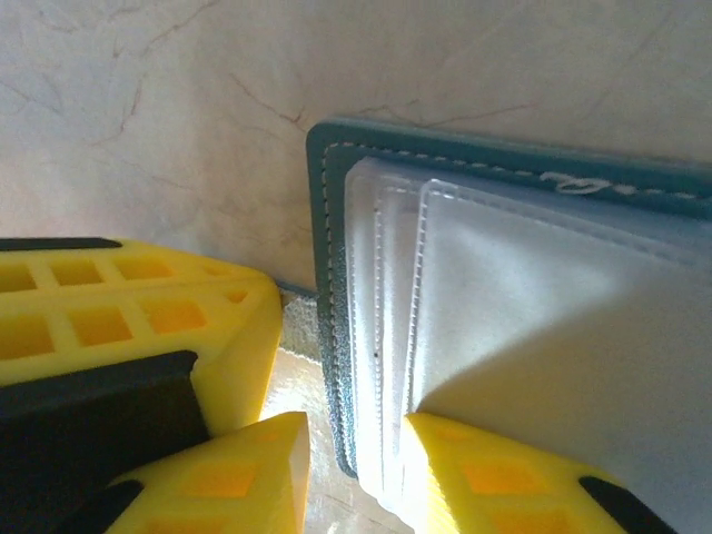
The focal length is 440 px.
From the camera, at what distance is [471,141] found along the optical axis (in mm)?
63

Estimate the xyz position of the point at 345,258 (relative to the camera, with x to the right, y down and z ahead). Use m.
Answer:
(-0.001, -0.002, 0.082)

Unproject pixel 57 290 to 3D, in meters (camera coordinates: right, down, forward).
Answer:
(-0.051, 0.004, 0.076)

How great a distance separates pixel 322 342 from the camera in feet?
0.331

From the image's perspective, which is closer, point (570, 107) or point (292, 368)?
point (570, 107)

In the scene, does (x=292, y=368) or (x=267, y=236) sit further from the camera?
(x=292, y=368)

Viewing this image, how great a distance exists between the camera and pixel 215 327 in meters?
0.079

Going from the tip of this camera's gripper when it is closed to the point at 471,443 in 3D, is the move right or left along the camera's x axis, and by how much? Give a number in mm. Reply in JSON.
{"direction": "right", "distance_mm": 19}

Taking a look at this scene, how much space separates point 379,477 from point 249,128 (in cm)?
8.9

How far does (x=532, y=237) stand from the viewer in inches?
2.37

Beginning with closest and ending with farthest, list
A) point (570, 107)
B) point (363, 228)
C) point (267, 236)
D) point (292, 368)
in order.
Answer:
1. point (570, 107)
2. point (363, 228)
3. point (267, 236)
4. point (292, 368)

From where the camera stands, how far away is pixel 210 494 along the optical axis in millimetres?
61

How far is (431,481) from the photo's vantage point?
6.8cm

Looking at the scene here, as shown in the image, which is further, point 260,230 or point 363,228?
point 260,230

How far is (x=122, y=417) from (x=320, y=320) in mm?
45

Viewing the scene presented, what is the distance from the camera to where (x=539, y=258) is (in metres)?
0.061

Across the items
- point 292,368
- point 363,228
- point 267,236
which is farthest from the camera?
point 292,368

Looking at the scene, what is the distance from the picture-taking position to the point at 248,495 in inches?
2.37

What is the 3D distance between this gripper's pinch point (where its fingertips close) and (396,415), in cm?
1.0

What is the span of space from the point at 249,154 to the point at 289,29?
2.7 centimetres

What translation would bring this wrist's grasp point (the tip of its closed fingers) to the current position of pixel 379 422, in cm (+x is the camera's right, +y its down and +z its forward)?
(0.5, 0.0, 0.7)

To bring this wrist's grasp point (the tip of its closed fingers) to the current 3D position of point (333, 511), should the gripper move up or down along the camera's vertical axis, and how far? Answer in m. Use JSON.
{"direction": "down", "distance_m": 0.053}

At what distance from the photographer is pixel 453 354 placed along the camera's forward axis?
0.079 metres

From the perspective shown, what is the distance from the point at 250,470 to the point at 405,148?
0.055 meters

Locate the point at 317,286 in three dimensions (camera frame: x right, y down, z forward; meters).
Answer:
(-0.007, 0.004, 0.091)

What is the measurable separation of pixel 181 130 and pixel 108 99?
0.025 metres

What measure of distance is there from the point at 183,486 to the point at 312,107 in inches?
2.50
